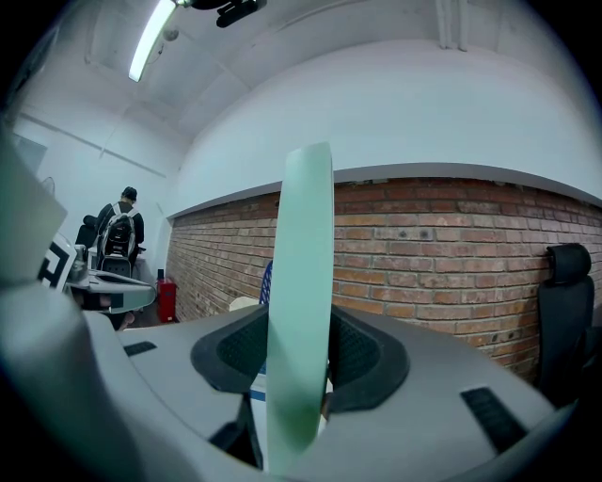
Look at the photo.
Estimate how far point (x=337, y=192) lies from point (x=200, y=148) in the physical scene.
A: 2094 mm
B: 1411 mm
A
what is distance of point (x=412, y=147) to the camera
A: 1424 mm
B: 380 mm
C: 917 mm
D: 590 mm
B
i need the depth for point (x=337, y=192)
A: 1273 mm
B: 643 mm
B
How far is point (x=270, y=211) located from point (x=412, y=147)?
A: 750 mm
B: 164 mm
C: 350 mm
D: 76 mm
A
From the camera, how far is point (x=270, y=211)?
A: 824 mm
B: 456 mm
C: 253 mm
A
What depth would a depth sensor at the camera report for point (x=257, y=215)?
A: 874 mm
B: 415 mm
A
